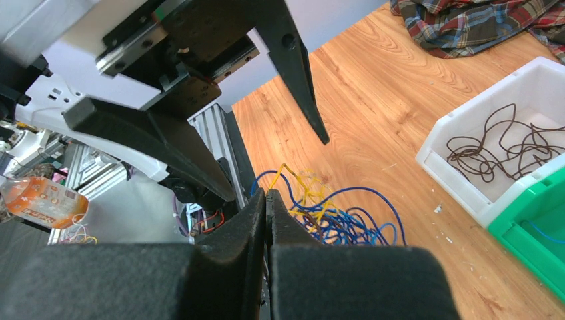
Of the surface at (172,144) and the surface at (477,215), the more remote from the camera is the surface at (477,215).
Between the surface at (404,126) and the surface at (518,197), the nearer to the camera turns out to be the surface at (518,197).
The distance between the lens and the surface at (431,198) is 38.9cm.
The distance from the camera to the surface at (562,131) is 35.7cm.
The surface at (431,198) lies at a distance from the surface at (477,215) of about 7.0cm.
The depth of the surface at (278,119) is 62.4cm.
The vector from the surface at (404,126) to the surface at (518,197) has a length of 21.1cm.
